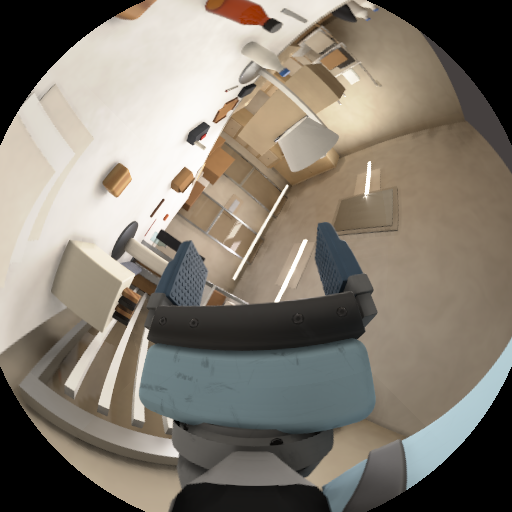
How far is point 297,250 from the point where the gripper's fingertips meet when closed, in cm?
302.8

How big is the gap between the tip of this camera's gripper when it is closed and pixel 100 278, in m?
0.458

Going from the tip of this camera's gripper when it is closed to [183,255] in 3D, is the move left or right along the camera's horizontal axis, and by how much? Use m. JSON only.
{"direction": "left", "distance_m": 0.051}

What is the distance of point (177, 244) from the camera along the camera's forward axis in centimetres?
143.0

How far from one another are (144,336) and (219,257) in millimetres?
3309

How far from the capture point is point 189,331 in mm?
62

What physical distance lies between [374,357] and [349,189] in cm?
289.5

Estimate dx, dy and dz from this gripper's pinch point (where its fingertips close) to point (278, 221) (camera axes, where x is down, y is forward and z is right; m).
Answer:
(-0.921, 4.287, 0.604)

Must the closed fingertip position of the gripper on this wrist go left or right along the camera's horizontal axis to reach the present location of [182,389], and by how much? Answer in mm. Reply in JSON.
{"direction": "left", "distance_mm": 27}

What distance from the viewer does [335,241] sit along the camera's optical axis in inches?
3.71

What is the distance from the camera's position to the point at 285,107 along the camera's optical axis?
713 mm

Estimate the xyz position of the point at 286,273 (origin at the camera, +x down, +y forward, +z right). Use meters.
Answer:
(0.310, 2.936, 0.541)

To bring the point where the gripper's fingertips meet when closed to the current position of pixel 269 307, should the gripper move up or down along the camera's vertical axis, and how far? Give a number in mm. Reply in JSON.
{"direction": "down", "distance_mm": 26}

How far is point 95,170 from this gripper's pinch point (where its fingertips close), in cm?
44.9

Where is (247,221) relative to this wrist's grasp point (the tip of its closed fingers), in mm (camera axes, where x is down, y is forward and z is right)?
(-899, 4203, -223)

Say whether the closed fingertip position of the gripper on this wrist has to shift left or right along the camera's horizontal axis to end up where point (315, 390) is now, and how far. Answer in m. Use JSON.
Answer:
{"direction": "right", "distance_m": 0.019}

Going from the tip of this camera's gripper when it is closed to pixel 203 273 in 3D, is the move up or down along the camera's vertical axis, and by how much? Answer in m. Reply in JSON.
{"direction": "down", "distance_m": 0.020}

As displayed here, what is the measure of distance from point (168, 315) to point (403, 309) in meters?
1.891

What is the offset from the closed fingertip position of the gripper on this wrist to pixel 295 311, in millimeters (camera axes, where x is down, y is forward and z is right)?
(27, -69, 15)

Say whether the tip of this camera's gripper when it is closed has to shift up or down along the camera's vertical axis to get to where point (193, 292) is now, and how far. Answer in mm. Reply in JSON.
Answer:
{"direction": "down", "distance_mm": 32}
